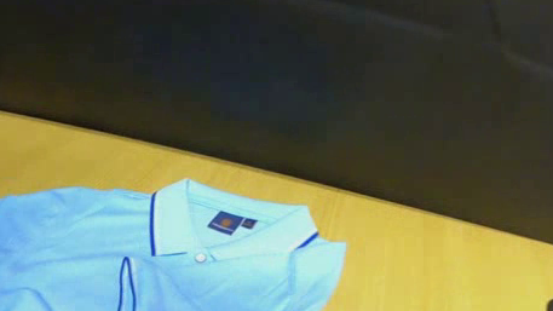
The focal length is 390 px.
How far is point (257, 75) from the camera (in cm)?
36.1
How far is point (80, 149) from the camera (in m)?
0.485
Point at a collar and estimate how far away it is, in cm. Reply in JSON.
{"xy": [286, 226], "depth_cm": 38.5}
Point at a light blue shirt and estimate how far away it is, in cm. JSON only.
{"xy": [92, 277], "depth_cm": 31.1}
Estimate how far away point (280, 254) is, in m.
0.345
